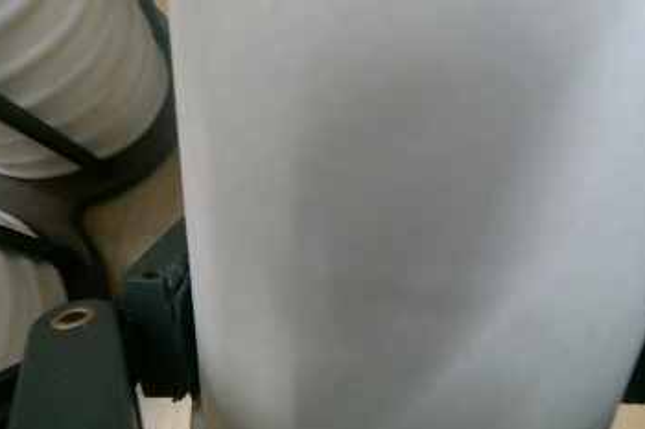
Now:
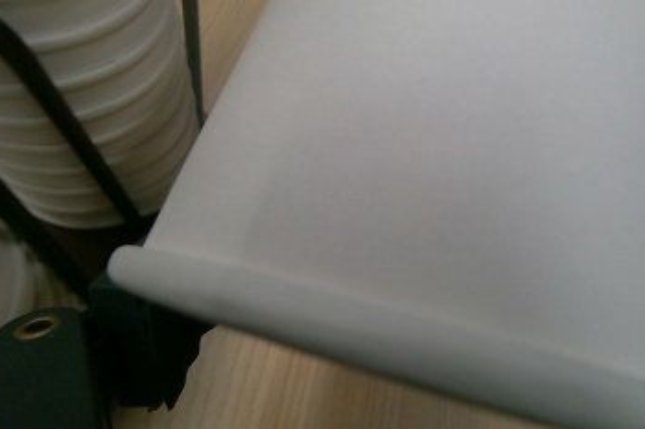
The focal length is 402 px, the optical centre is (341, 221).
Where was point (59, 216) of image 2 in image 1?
[5, 166]
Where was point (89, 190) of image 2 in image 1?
[18, 138]
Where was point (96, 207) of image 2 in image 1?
[40, 154]
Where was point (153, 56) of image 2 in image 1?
out of view
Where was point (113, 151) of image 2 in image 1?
[24, 89]
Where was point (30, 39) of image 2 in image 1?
out of view
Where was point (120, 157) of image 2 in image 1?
[38, 95]
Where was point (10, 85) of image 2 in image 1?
out of view
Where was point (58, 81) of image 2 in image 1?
out of view
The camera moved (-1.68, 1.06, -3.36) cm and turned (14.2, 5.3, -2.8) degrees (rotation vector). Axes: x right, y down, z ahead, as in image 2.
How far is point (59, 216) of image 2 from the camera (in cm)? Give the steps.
Same point in image 1: (5, 166)
Lens distortion: small
Without the rotation = (5, 166) rotated by (-14.2, -5.3, 2.8) degrees = (-59, 247)
Disparity in x = -59 - 59 = -118 px
Pixels from centre = -59 - 341 = -400 px
Depth = (focal length × move right - pixels from centre × move ahead) / disparity = (402 × (-1.68) - (-400) × (-3.36)) / (-118) = (-675.36 - 1344) / (-118) = -2019.36 / (-118) = 17.1 cm
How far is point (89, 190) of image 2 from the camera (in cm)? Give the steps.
Same point in image 1: (18, 138)
Lens distortion: small
Without the rotation = (18, 138) rotated by (-14.2, -5.3, 2.8) degrees = (-36, 219)
Disparity in x = -36 - 89 = -125 px
Pixels from centre = -36 - 341 = -377 px
Depth = (focal length × move right - pixels from centre × move ahead) / disparity = (402 × (-1.68) - (-377) × (-3.36)) / (-125) = (-675.36 - 1266.72) / (-125) = -1942.08 / (-125) = 15.5 cm
